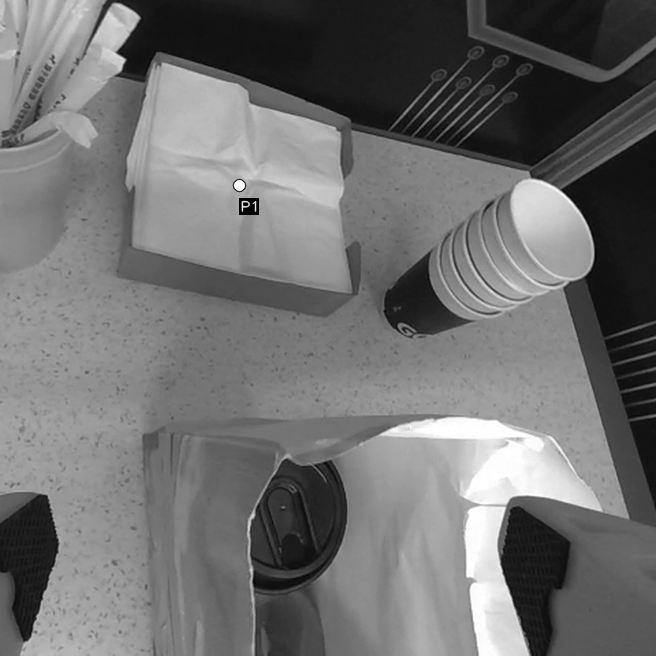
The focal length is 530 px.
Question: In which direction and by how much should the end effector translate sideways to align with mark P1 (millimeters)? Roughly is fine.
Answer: left 33 millimetres

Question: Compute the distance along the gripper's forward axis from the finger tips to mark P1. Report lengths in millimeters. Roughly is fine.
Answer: 423 millimetres

